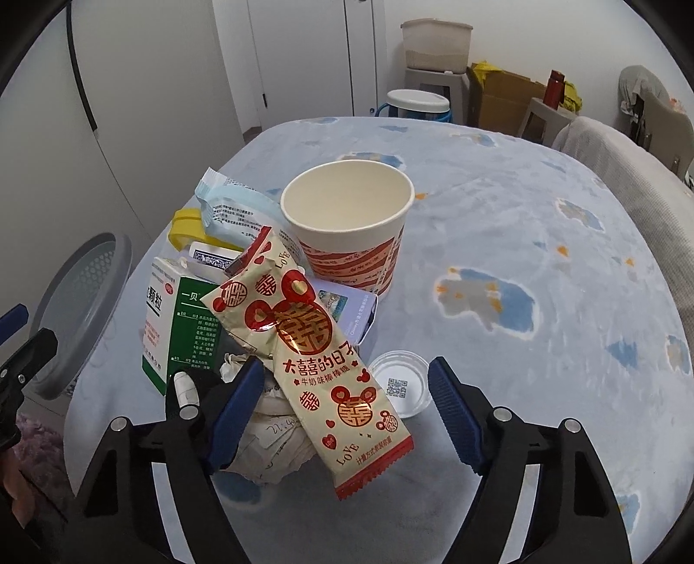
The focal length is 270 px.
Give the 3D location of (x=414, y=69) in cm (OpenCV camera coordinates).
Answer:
(32.8, -108.7, 94.0)

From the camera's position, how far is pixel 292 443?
10.8 cm

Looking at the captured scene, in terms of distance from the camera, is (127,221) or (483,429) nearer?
(483,429)

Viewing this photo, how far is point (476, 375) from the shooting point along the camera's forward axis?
14.7cm

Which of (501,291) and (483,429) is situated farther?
(501,291)

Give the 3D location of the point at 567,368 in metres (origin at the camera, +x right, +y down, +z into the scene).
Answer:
(0.158, 0.056, 0.138)

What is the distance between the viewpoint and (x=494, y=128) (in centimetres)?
102.7

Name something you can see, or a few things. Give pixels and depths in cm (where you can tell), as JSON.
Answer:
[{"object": "paper cup", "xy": [347, 226]}, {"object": "snack wrapper", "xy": [303, 342], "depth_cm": 12.0}]

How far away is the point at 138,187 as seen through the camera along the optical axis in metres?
0.458

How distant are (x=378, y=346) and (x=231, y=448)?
11.1 centimetres

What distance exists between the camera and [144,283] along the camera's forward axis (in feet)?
0.711

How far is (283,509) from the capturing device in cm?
10.7

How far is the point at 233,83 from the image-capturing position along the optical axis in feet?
3.912

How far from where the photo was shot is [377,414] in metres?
0.112

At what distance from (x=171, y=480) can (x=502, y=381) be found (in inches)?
6.82

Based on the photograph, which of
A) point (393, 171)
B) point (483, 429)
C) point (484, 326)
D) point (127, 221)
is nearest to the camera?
point (483, 429)

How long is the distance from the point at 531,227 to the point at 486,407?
0.235 m

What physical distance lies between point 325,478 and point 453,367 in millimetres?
100
